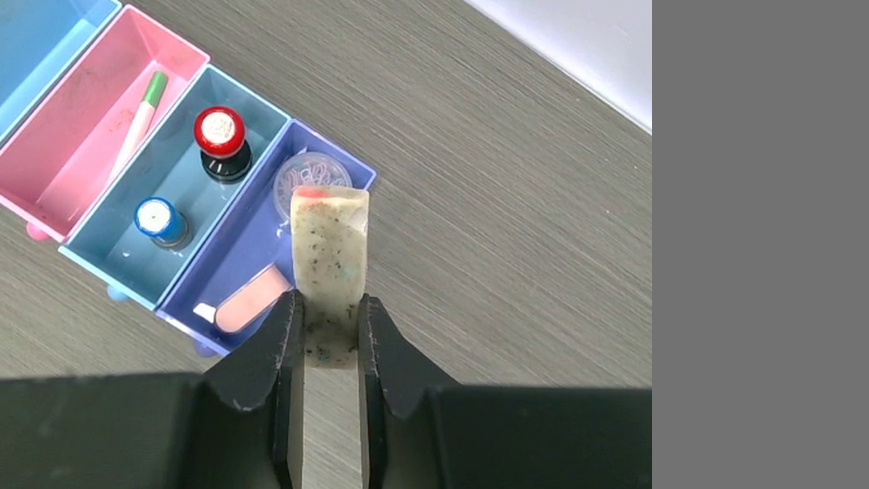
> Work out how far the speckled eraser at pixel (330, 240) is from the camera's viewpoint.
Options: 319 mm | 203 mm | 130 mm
130 mm
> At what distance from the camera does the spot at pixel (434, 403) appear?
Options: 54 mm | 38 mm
38 mm
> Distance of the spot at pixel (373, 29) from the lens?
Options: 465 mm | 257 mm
465 mm
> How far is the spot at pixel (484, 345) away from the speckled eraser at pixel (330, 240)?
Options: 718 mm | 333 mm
333 mm
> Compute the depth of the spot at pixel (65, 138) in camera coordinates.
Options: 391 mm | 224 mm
391 mm
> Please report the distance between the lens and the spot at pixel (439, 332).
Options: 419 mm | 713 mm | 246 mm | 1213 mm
419 mm
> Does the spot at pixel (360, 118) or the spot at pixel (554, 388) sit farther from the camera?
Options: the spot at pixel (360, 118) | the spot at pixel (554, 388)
the spot at pixel (360, 118)
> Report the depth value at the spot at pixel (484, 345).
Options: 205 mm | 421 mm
421 mm
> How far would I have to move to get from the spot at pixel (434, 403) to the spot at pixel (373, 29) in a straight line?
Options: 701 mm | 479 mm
479 mm
